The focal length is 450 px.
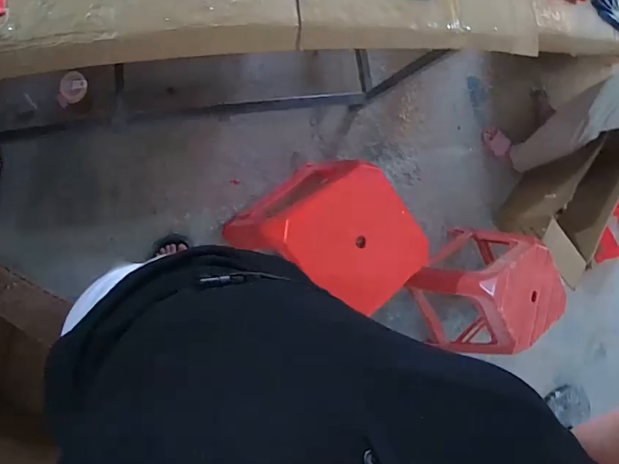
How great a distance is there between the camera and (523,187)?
5.221ft

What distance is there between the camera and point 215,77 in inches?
51.30

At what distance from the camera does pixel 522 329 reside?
3.676 feet

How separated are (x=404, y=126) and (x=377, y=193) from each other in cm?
61.2

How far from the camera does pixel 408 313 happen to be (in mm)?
1446

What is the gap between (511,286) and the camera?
3.653 ft

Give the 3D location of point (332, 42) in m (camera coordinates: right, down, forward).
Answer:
(0.030, -0.316, 0.708)

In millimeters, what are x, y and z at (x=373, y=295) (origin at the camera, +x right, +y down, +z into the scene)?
(148, 154, 1065)

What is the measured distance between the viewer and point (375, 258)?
1048 mm

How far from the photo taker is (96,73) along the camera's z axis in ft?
3.805

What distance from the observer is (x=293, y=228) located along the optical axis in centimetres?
98.1

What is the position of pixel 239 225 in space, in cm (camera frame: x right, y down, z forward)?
(-20.8, -1.5, 132.8)

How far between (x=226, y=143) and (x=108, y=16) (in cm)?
79.3

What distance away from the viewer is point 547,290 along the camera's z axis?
3.809 ft
